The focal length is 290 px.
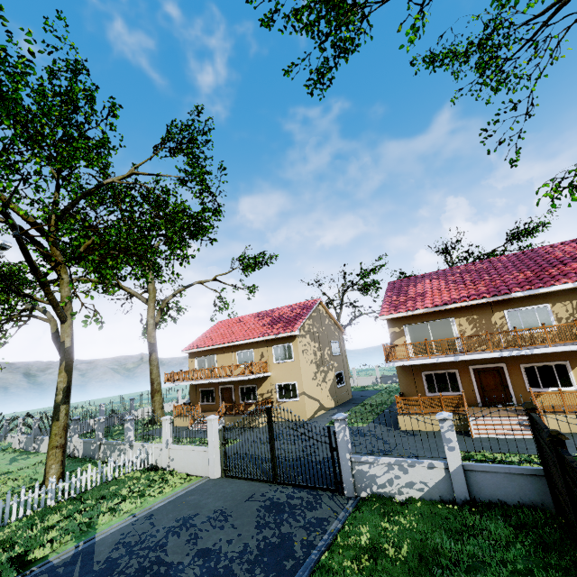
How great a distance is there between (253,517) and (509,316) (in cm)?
1633

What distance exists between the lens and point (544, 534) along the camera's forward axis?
6.29m

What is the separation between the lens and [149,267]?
657 inches

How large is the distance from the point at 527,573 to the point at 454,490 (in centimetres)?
279

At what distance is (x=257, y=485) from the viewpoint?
37.2 ft

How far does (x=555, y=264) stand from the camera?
54.5 feet

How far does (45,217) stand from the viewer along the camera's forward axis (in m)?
28.6

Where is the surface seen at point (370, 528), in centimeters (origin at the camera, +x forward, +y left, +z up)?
(748, -214, -623)

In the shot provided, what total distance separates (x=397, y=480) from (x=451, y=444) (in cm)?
211

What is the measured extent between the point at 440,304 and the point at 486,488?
11.4 metres

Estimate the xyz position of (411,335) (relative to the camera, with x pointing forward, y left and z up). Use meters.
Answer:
(23.38, -9.97, -3.83)

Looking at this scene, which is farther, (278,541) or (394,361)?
(394,361)

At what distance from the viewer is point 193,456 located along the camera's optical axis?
13.6 m

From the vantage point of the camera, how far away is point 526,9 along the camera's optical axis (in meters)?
11.8

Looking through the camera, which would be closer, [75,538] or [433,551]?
[433,551]

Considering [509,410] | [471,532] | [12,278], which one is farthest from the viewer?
[12,278]

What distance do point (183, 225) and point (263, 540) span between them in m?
30.3

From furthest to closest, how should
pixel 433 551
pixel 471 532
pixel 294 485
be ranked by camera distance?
pixel 294 485 → pixel 471 532 → pixel 433 551

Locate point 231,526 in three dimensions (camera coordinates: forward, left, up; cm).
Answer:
(869, 172, -715)

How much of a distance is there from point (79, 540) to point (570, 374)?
21.9 m

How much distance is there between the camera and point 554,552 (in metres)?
5.88

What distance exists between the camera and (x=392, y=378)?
36.5 m
